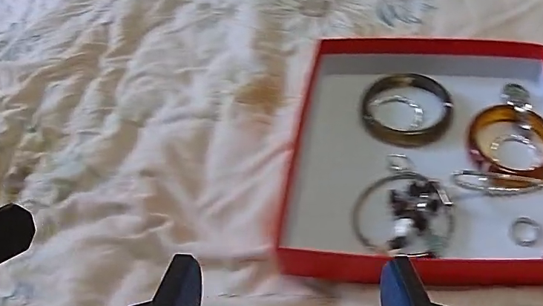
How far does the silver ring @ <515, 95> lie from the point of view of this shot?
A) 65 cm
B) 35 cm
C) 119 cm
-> B
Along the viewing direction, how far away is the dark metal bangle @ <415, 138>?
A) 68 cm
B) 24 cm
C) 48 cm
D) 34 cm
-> D
